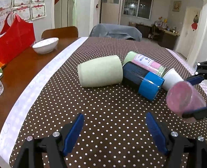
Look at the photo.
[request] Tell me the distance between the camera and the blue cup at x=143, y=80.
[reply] 21.6 cm
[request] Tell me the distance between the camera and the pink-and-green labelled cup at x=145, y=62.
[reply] 27.3 cm
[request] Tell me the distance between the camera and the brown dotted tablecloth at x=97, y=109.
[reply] 21.5 cm
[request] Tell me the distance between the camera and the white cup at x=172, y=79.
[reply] 22.6 cm
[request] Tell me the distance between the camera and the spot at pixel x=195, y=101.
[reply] 9.7 cm
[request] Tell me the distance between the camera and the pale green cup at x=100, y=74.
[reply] 23.6 cm
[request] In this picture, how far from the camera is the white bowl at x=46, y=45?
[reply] 43.7 cm
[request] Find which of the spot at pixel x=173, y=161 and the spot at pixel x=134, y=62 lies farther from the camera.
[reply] the spot at pixel x=134, y=62
